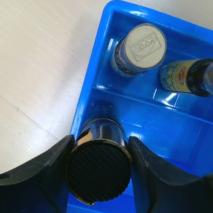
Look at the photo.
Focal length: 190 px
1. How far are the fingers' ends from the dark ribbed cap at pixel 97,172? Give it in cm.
3.9 centimeters
